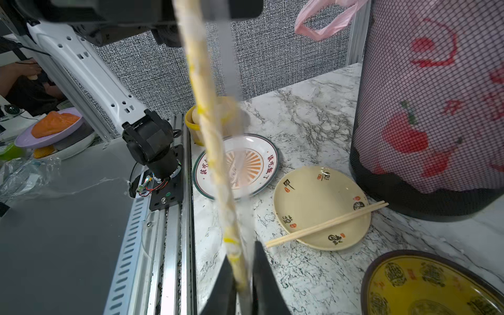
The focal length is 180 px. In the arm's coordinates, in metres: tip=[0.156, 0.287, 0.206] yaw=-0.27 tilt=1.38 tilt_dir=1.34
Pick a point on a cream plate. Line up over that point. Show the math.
Cream plate: pixel (315, 194)
Spot straight below the gripper: below the image
Gap right in the image ≈ 0.098 m
Gap up in the image ≈ 0.178 m
Image right, in the arm's axes = (cos(yaw), sin(yaw)) = (cos(-0.27), sin(-0.27)) = (0.964, -0.267)
Image up, in the arm's axes = (-sin(yaw), cos(yaw)) = (0.267, 0.964)
Move = gap right * image right + gap up * image up = 0.098 * (0.964, -0.267) + 0.178 * (0.267, 0.964) = (0.142, 0.145) m
Goal = tip + move = (0.156, 0.287) + (0.142, 0.145) = (0.298, 0.432) m
Distance to move = sqrt(0.142^2 + 0.145^2) = 0.203 m
Already lined up (within 0.02 m)? 0.203 >= 0.02, so no
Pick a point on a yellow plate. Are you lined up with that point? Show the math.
Yellow plate: pixel (413, 282)
Spot straight below the gripper: below the image
Gap right in the image ≈ 0.173 m
Gap up in the image ≈ 0.038 m
Image right, in the arm's axes = (cos(yaw), sin(yaw)) = (cos(-0.27), sin(-0.27)) = (0.964, -0.267)
Image up, in the arm's axes = (-sin(yaw), cos(yaw)) = (0.267, 0.964)
Move = gap right * image right + gap up * image up = 0.173 * (0.964, -0.267) + 0.038 * (0.267, 0.964) = (0.177, -0.010) m
Goal = tip + move = (0.156, 0.287) + (0.177, -0.010) = (0.333, 0.277) m
Distance to move = sqrt(0.177^2 + (-0.010)^2) = 0.177 m
Lined up (within 0.02 m)? 0.177 >= 0.02, so no
